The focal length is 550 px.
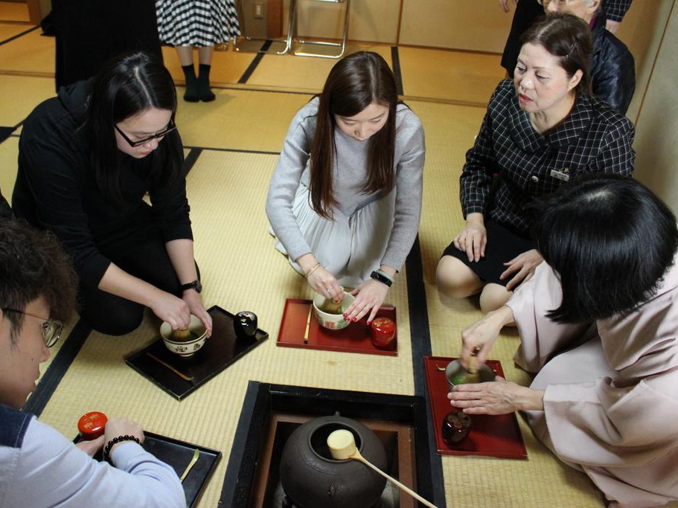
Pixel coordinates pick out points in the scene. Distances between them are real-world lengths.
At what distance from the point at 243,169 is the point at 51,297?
82.3 inches

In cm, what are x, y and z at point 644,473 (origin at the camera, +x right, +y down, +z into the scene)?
(77, 55, 140)

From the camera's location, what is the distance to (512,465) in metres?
1.56

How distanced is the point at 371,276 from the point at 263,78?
280 cm

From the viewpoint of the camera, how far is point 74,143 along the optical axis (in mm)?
1515

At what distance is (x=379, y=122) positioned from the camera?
1.68 meters

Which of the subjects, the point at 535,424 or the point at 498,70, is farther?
the point at 498,70

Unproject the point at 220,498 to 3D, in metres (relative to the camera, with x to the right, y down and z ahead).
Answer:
(-0.30, 0.62, 1.39)

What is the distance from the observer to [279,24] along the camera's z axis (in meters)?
5.28

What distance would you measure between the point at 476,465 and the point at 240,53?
4.22m

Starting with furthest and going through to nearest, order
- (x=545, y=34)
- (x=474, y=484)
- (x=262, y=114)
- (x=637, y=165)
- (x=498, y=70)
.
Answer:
(x=498, y=70) → (x=262, y=114) → (x=637, y=165) → (x=545, y=34) → (x=474, y=484)

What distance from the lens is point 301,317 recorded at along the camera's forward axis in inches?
78.6

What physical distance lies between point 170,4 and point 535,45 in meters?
2.68

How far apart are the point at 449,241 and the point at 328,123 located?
1.01 metres

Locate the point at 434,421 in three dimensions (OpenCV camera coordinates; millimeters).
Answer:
(283, 499, 1640)

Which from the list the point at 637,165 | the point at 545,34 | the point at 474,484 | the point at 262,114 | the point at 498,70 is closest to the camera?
the point at 474,484

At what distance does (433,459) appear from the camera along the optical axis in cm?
155

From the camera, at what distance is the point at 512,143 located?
6.74 feet

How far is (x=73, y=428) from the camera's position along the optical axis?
60.4 inches

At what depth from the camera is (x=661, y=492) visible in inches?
54.7

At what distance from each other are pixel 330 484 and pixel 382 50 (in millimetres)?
4684

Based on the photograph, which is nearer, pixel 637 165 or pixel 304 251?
pixel 304 251
